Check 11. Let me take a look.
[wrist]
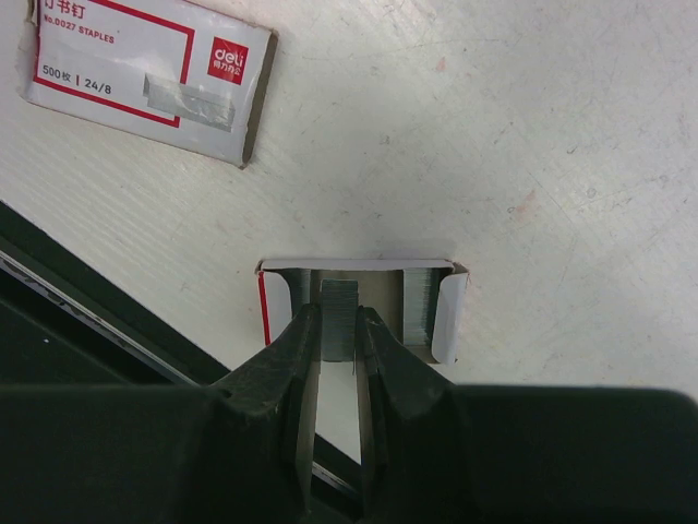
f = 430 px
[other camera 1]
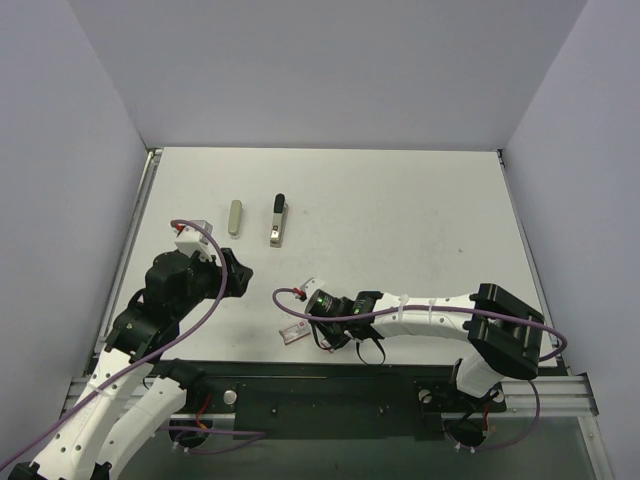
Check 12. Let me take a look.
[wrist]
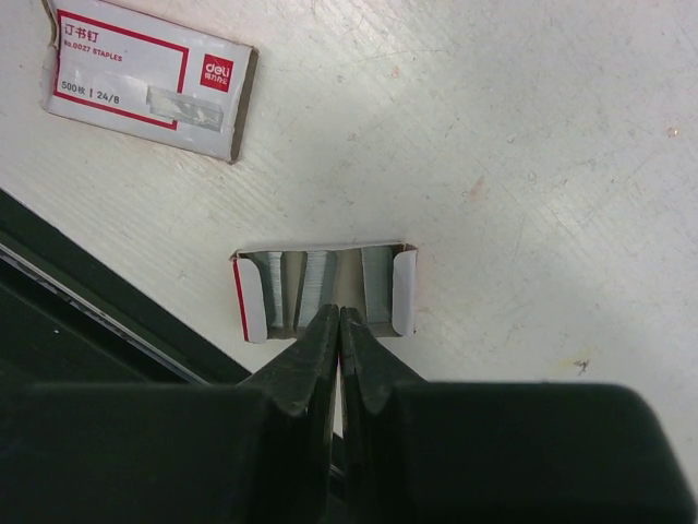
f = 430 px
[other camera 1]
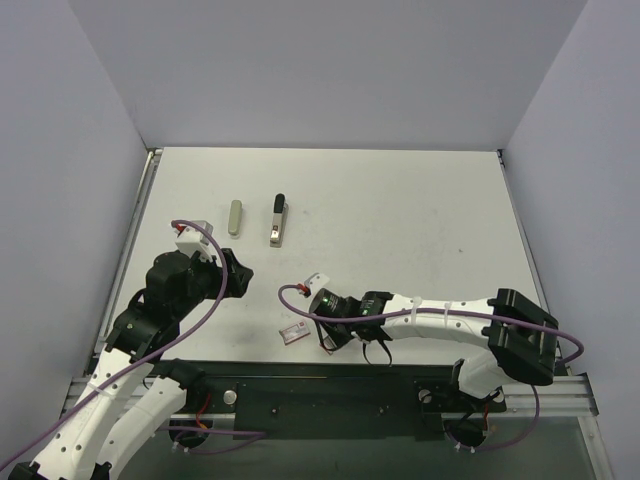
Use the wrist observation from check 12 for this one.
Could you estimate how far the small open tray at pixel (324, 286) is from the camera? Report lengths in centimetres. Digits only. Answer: 17.5
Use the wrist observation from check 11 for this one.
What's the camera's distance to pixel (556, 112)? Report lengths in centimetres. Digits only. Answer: 13.2
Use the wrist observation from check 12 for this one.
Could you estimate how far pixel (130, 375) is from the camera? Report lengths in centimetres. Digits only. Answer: 19.6
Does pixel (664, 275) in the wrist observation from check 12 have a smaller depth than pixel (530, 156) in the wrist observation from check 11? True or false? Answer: False.
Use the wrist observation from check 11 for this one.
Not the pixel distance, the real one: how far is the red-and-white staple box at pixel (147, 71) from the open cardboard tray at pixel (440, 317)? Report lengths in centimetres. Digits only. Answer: 12.1
